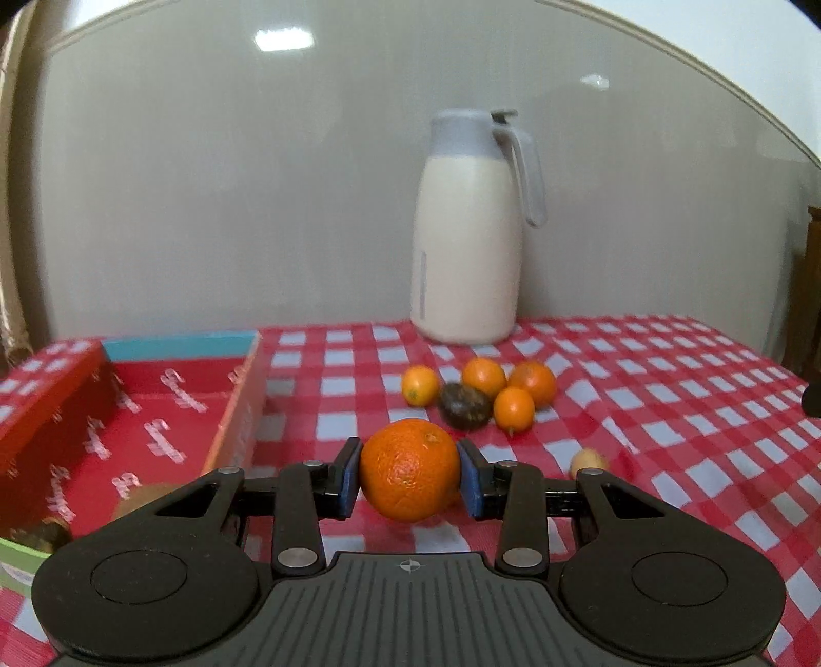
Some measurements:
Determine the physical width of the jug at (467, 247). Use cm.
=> 12 cm.
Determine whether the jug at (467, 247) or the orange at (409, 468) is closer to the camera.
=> The orange.
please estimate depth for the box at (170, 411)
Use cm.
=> 28 cm.
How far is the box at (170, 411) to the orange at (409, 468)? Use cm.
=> 26 cm.
